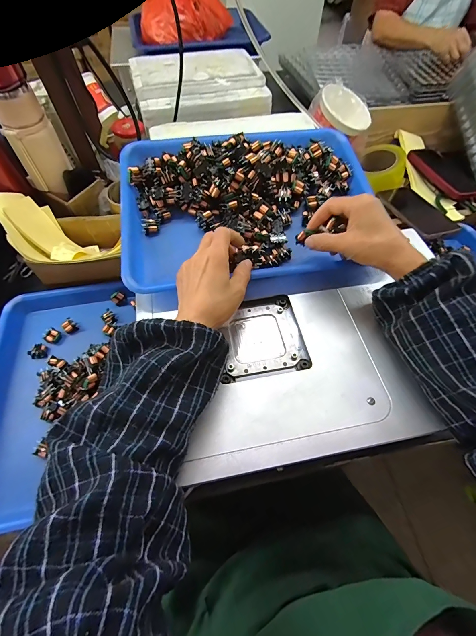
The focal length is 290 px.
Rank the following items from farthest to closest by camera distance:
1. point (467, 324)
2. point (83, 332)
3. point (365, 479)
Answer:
point (365, 479)
point (83, 332)
point (467, 324)

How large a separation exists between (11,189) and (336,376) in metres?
0.59

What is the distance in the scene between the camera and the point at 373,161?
2.155ft

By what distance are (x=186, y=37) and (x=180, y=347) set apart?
866 mm

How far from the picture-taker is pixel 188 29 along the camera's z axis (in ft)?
2.34

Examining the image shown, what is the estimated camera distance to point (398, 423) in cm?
27.0

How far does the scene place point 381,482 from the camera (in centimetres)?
99.9

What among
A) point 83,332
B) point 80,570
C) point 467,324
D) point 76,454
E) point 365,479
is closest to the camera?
point 80,570

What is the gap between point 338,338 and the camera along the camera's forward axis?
323mm

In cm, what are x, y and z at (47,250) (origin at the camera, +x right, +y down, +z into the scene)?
(-30.7, -10.9, 47.2)

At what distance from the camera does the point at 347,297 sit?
349 millimetres

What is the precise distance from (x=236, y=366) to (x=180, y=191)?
23.4cm

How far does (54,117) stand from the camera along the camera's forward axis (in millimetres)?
536

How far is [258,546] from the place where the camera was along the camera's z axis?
398 mm

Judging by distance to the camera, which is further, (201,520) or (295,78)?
(295,78)

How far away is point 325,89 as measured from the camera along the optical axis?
0.58 metres

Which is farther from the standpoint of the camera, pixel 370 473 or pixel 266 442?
pixel 370 473

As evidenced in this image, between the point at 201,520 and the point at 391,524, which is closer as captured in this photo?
the point at 201,520

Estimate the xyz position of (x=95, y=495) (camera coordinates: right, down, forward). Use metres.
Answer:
(-0.086, 0.107, 0.177)

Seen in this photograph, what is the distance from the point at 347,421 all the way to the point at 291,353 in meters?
0.08

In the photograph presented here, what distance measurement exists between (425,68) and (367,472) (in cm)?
139.2

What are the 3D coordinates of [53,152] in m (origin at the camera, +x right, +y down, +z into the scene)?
(-0.313, -0.279, 0.495)

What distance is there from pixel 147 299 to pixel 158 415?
16.3cm
